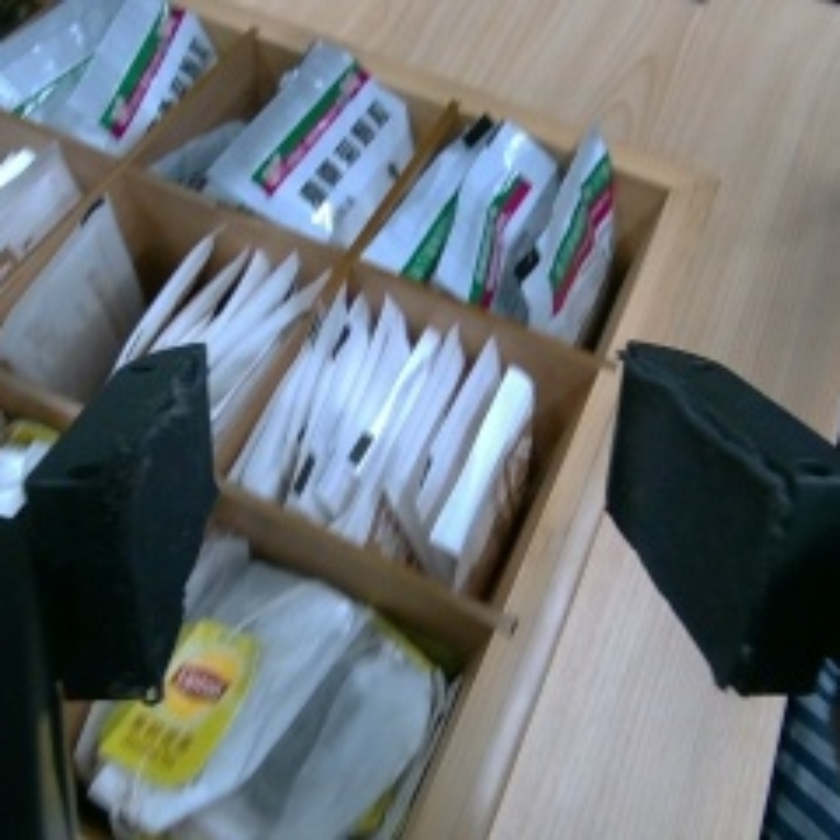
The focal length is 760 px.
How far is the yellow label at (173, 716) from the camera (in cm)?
14.2
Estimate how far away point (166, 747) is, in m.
0.140
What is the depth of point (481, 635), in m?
0.151
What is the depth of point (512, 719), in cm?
14.0
